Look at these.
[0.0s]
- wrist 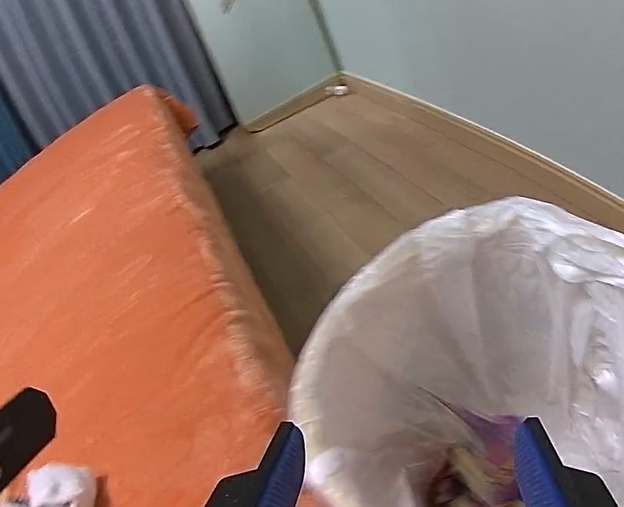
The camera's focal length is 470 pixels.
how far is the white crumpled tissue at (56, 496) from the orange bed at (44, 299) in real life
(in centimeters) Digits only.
35.9
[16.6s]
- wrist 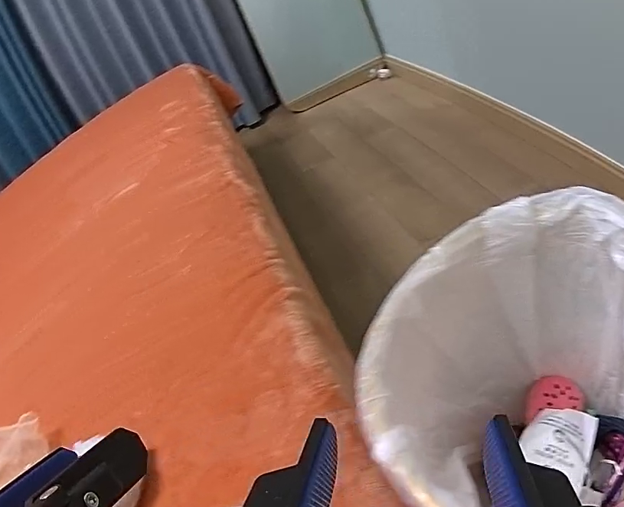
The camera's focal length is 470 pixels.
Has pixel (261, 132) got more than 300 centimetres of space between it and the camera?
no
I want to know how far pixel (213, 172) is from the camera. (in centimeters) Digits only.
65.5
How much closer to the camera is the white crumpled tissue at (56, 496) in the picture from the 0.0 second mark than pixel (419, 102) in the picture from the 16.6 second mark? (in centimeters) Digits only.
140.1
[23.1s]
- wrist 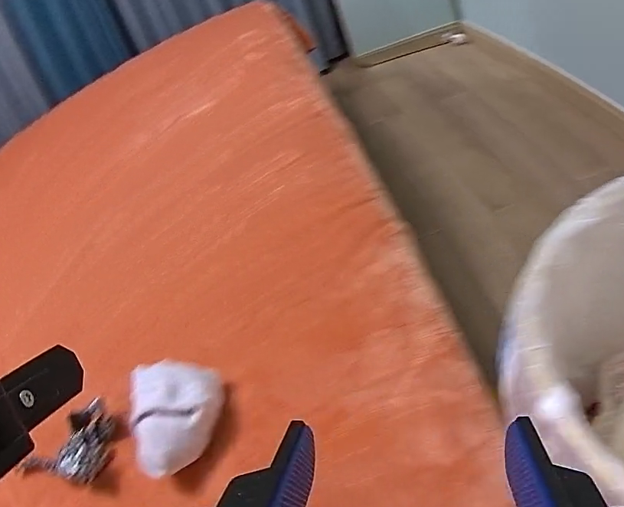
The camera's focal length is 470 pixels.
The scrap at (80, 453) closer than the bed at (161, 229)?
yes
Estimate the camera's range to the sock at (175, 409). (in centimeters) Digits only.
25.2
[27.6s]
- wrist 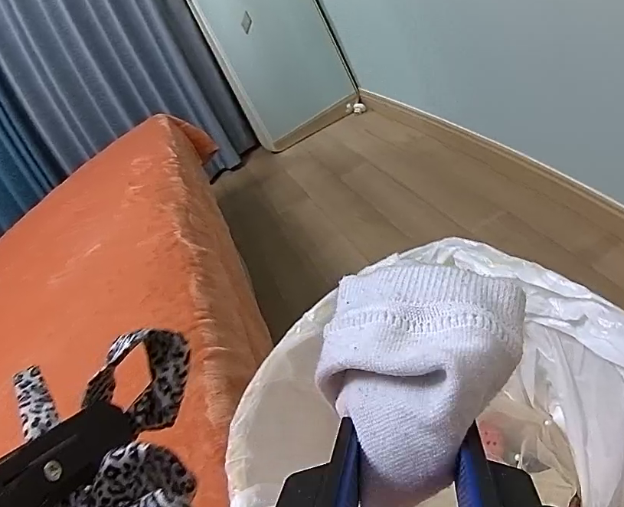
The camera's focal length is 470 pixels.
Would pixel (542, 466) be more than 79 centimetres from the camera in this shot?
no
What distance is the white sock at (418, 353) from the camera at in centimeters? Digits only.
10.2
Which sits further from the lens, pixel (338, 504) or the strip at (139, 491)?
strip at (139, 491)
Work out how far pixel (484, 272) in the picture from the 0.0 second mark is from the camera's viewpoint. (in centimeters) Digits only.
33.1
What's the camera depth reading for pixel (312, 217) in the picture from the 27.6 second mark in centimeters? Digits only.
150.6
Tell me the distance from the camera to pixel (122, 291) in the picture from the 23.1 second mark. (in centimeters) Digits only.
42.6
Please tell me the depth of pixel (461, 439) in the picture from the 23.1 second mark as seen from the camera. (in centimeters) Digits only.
22.0
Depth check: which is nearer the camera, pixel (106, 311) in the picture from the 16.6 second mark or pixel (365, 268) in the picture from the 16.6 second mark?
pixel (106, 311) in the picture from the 16.6 second mark
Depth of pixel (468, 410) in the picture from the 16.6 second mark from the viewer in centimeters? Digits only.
37.4
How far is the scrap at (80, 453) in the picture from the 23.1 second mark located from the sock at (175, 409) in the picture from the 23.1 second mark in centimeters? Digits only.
9.4
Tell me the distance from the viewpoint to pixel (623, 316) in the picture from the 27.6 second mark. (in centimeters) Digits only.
21.5
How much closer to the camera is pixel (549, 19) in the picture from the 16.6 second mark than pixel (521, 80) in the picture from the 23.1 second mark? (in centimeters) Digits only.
50.8
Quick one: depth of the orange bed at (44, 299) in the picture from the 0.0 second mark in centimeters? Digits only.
56.0
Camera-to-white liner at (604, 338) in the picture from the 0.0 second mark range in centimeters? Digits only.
28.9
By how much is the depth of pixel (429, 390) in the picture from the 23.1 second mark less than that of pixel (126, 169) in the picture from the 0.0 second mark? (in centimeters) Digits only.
53.7
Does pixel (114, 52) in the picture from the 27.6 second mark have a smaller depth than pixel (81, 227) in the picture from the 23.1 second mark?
no
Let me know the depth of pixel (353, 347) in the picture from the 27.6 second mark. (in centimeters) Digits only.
11.1
